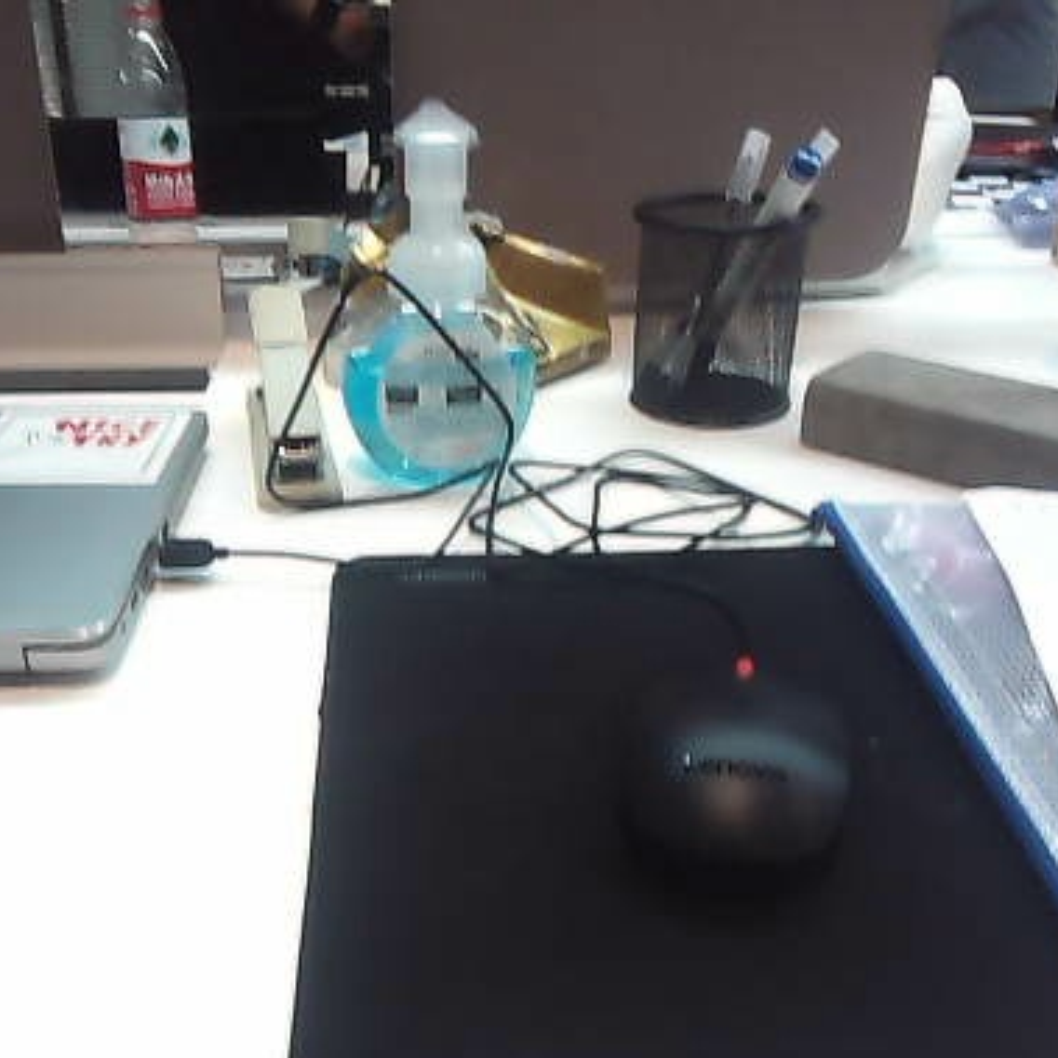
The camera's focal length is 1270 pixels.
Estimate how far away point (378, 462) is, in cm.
57.5
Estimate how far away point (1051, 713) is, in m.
0.377
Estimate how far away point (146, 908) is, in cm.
33.4
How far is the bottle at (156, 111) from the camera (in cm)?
117.8
